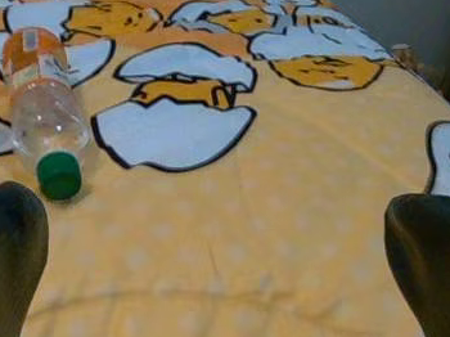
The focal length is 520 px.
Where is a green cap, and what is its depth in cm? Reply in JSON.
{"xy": [59, 176], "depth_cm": 31.4}
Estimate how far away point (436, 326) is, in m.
0.088
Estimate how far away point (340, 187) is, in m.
0.358
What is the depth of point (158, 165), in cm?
36.4
